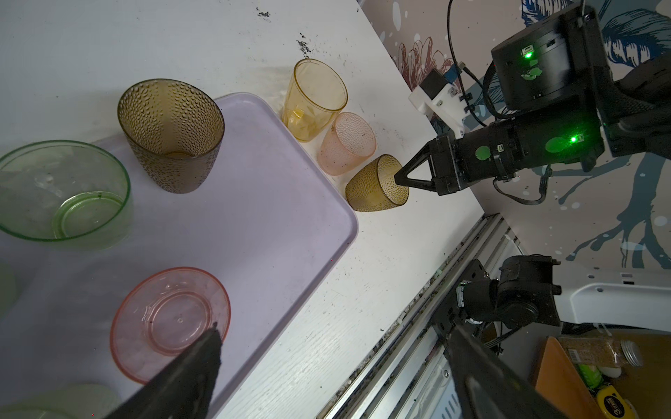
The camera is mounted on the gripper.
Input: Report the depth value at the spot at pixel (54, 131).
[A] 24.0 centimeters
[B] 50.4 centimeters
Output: [A]
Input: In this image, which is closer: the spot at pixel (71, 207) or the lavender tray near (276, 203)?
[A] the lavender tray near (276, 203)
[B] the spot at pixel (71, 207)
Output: [B]
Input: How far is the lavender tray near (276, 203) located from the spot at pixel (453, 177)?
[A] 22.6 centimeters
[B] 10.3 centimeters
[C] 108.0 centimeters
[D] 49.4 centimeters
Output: [A]
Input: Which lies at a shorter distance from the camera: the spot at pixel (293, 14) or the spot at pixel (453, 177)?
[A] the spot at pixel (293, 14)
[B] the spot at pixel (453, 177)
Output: [B]
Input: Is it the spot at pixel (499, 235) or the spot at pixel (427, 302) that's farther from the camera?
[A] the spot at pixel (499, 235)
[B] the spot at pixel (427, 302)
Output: [A]
